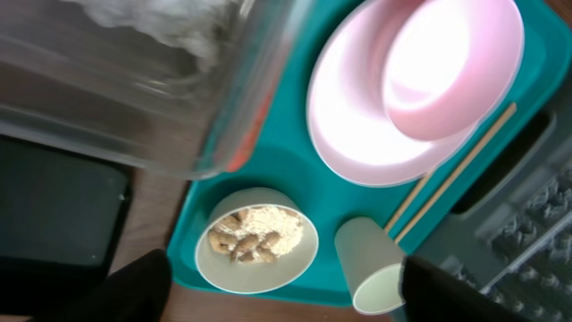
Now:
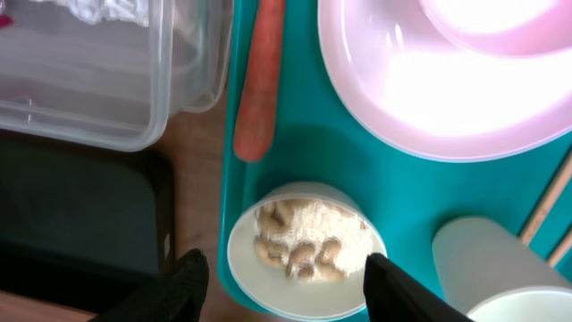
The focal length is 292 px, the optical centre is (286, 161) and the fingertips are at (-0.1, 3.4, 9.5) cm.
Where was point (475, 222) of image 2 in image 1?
[363, 220]
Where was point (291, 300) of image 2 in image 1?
[234, 278]
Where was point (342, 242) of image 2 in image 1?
[281, 234]
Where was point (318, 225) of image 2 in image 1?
[266, 221]
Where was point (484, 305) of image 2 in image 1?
[368, 279]
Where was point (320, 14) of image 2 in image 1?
[312, 74]
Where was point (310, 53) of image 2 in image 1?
[294, 92]
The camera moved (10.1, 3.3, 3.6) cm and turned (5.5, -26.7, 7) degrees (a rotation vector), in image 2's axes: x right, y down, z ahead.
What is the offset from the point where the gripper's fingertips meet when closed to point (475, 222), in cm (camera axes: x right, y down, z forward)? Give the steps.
Same point in image 1: (363, 220)
Lens distortion: small
Corrected for the turn = (363, 220) rotated by (-5.5, 26.7, -7) degrees = (562, 250)
Disparity in x = 562 - 475 = 87 px
Pixels from centre = 562 - 286 = 276 px
Depth = (focal length × move right - pixels from centre × move ahead) / disparity = (292 × 10.1 - 276 × 3.6) / 87 = (2949.2 - 993.6) / 87 = 1955.6 / 87 = 22.5 cm
Right of the camera = (x - centre x) × depth / focal length = (475 - 286) × 22.5 / 292 = 14.6 cm
Down from the camera = (y - centre y) × depth / focal length = (222 - 161) × 22.5 / 292 = 4.7 cm
Offset = (right, down, depth) - fingertips = (14.6, 4.7, 22.5) - (-0.1, 3.4, 9.5) = (14.7, 1.3, 13.0) cm
Would closing now pinch that exact spot? no
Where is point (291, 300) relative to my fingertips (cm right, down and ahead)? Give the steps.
Same point in image 1: (234, 278)
Lens distortion: small
Corrected for the turn = (234, 278) rotated by (-5.5, 26.7, -7) degrees = (392, 315)
Disparity in x = 392 - 291 = 101 px
Pixels from centre = 392 - 286 = 106 px
Depth = (focal length × move right - pixels from centre × move ahead) / disparity = (292 × 10.1 - 106 × 3.6) / 101 = (2949.2 - 381.6) / 101 = 2567.6 / 101 = 25.4 cm
Right of the camera = (x - centre x) × depth / focal length = (291 - 286) × 25.4 / 292 = 0.4 cm
Down from the camera = (y - centre y) × depth / focal length = (300 - 161) × 25.4 / 292 = 12.1 cm
Offset = (right, down, depth) - fingertips = (0.4, 12.1, 25.4) - (-0.1, 3.4, 9.5) = (0.5, 8.7, 15.9) cm
Would closing now pinch that exact spot? no
